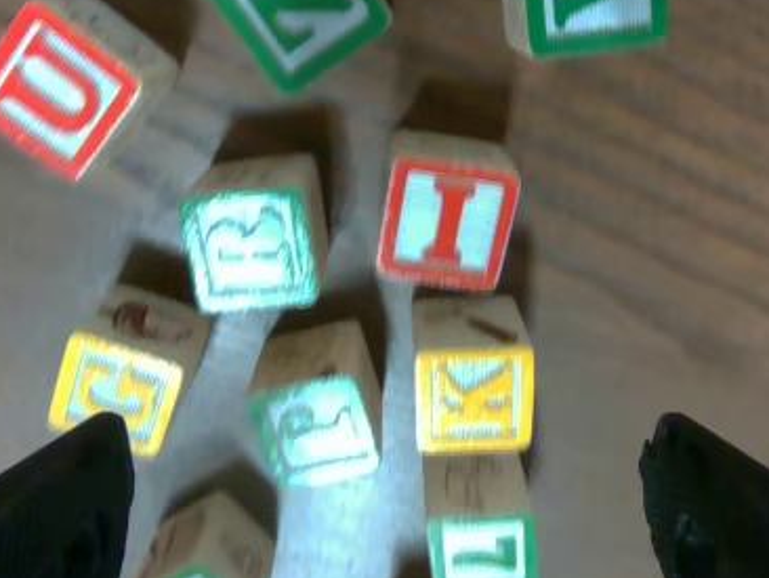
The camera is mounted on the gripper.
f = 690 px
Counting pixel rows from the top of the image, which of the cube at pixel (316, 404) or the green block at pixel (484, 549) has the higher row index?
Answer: The green block.
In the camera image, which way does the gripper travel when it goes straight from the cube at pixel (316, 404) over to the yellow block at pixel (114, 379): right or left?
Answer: Left.
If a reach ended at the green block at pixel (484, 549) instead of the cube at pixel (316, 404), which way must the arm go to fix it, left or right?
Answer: Left.
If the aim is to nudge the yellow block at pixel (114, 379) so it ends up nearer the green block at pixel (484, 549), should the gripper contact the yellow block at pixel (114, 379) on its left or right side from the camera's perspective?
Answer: Left.
